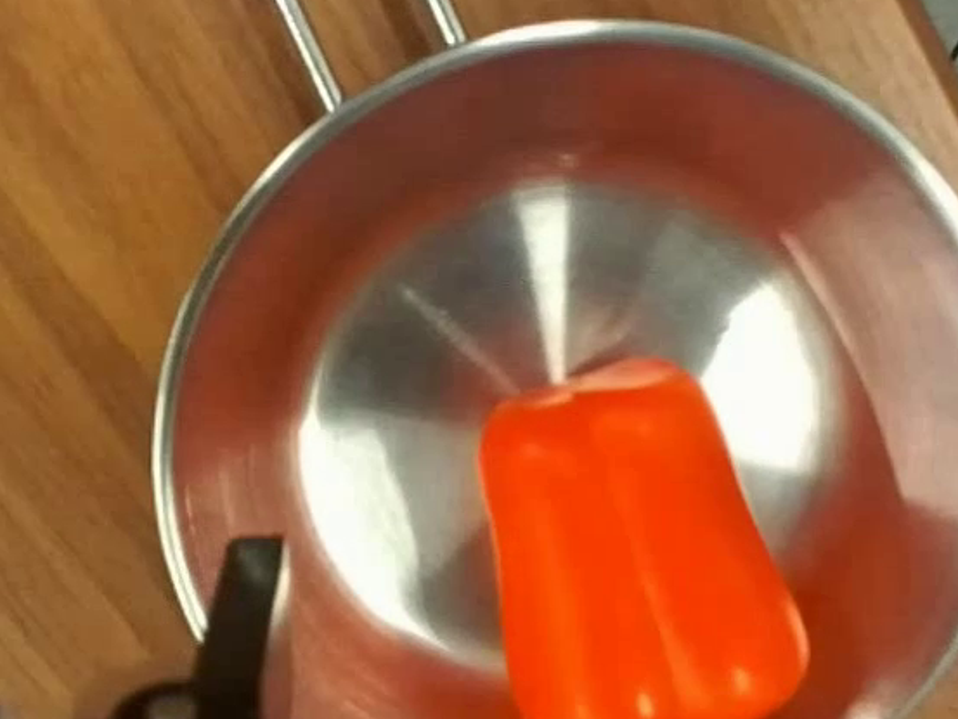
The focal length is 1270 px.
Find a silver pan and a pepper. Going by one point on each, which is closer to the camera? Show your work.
Silver pan: at (432, 340), depth ≈ 22.1 cm
Pepper: at (640, 582), depth ≈ 19.3 cm
Comparison: 19.3 < 22.1
Closer: pepper
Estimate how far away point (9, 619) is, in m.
0.244
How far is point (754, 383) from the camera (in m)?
0.222
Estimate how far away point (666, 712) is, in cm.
19.2
